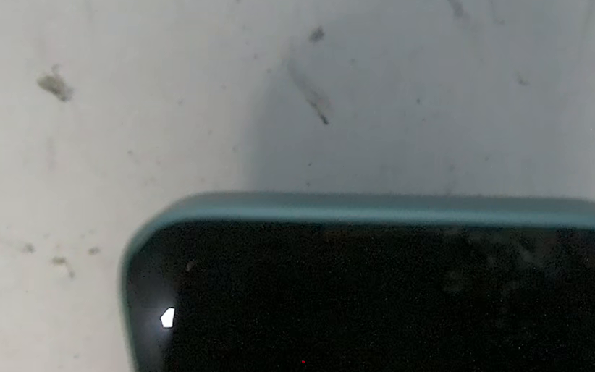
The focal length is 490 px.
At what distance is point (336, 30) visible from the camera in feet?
0.279

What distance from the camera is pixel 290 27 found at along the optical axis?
86 mm

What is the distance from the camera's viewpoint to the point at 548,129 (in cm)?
8.4

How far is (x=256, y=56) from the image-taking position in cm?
8.7

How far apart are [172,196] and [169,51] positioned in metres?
0.023

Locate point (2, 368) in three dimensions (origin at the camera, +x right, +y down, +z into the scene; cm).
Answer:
(-5.3, 3.2, 9.9)

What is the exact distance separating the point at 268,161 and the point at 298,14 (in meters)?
0.024

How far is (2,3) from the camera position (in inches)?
3.51

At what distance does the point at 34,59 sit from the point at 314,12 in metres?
0.047

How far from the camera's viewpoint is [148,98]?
89mm

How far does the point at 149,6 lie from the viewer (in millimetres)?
87

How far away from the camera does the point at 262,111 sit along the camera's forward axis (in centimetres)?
8.8

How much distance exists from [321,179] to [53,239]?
48 millimetres

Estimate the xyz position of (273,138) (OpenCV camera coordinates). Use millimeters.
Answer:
(-3, -7, 88)

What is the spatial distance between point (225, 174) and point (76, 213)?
0.027 meters

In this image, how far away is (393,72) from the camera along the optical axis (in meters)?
0.085

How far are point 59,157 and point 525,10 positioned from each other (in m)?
0.084

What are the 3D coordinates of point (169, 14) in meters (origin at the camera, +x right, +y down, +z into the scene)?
(-0.020, -0.026, 0.087)
